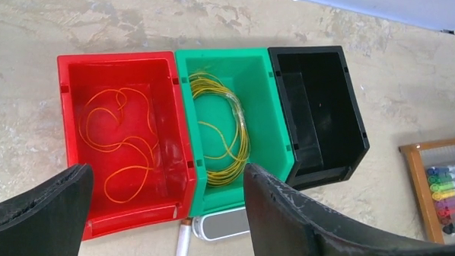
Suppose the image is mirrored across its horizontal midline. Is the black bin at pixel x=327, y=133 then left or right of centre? right
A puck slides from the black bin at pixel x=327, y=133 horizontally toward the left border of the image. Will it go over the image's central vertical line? yes
